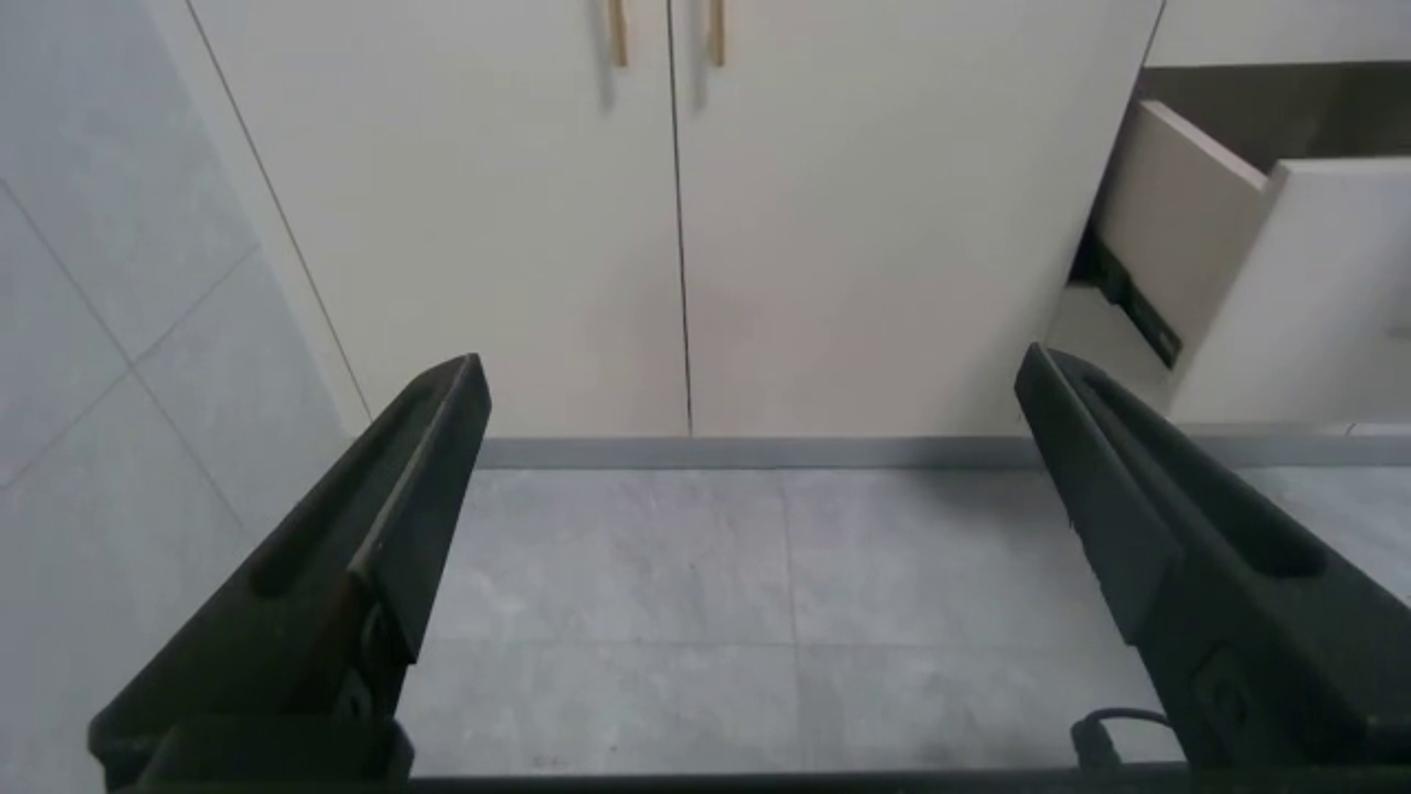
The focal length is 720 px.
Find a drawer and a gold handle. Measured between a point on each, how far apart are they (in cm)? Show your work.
Drawer: at (1251, 219), depth ≈ 50.5 cm
Gold handle: at (620, 43), depth ≈ 59.1 cm
Difference in the image plane ≈ 49.5 cm
Depth difference = 59.1 - 50.5 = 8.6 cm
Straight-line distance = √(difference in the image plane² + depth difference²) = √(49.5² + 8.6²) = 50.2 cm
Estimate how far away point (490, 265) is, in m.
0.75
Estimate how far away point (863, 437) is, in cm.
92.3
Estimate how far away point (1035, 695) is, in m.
0.76
